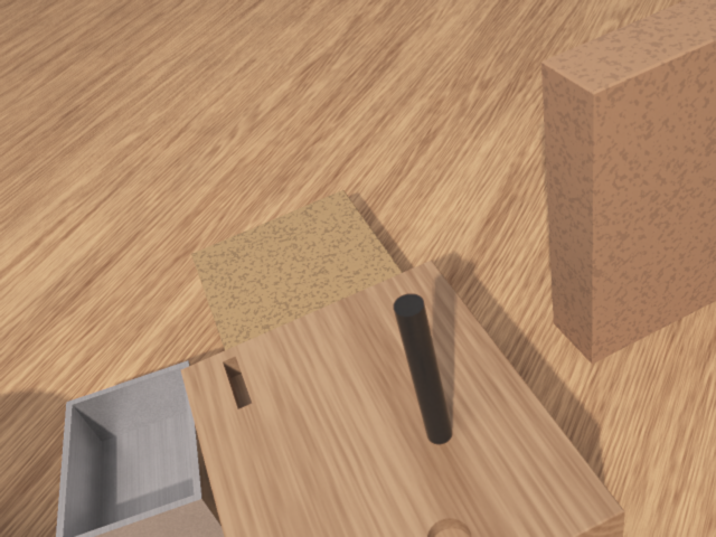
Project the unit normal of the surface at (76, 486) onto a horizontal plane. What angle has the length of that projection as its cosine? ~0°
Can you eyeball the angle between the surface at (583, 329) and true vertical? ~0°
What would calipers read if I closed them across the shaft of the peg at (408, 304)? ~9 millimeters
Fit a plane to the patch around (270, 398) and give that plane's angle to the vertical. ~90°
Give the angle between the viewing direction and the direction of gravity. ~48°
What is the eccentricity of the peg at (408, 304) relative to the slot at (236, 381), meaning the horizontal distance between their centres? ~87 millimeters
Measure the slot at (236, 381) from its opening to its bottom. ~11 millimeters
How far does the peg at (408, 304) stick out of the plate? ~66 millimeters
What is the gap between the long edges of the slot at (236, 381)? ~6 millimeters
